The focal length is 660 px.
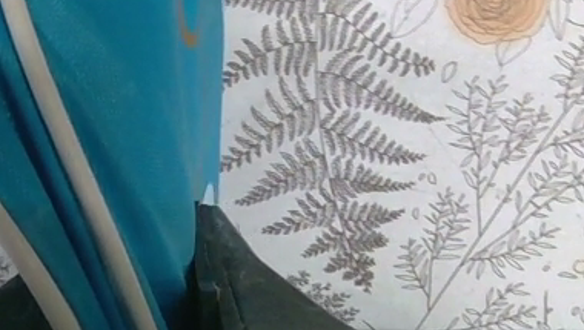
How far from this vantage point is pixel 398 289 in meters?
0.310

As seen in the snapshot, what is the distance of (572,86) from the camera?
0.296 metres

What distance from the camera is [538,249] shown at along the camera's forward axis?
30.8 centimetres

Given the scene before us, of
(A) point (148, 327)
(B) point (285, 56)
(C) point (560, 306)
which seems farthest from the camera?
(C) point (560, 306)

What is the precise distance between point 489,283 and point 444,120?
0.074 meters

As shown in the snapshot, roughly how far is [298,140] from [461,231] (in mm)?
80

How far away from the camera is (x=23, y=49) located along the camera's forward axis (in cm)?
7.6

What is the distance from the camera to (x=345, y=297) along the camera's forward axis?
0.310m

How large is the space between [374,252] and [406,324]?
36 millimetres

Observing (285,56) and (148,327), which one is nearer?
(148,327)

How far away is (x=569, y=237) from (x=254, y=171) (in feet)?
0.446

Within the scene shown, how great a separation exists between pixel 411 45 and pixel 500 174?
6.7cm

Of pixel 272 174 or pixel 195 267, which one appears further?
pixel 272 174

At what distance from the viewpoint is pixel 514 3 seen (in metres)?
0.289

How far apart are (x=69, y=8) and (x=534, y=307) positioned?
277 mm

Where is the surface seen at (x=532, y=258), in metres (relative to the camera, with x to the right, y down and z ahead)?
(0.100, 0.040, 0.309)

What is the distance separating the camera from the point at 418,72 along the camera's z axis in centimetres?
29.4

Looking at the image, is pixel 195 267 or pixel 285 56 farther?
pixel 285 56

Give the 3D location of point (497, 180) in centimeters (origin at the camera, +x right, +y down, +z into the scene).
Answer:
(8.5, 0.6, 30.2)

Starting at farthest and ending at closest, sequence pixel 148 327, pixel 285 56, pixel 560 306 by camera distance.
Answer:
pixel 560 306 > pixel 285 56 > pixel 148 327

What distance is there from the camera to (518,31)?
0.292 metres

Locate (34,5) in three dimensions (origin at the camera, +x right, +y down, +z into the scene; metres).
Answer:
(-0.032, -0.020, 0.078)

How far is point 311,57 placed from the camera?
29.1cm
